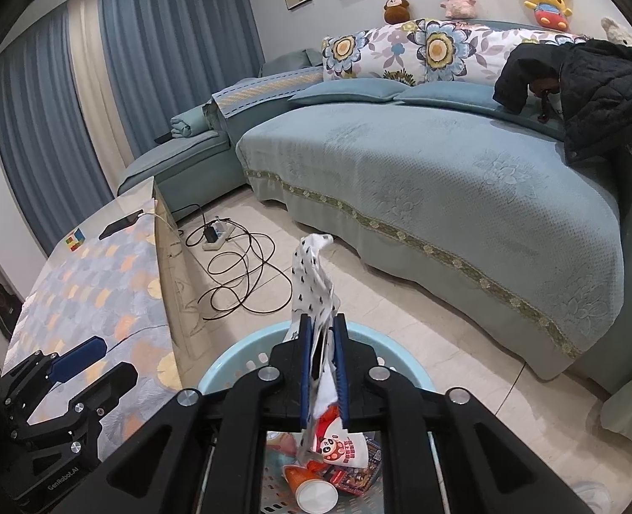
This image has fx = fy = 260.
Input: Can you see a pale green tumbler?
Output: no
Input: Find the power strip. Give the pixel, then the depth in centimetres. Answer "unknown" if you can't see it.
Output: column 234, row 265, 100.8 centimetres
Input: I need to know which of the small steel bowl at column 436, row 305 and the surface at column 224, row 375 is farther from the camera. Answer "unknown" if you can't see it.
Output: unknown
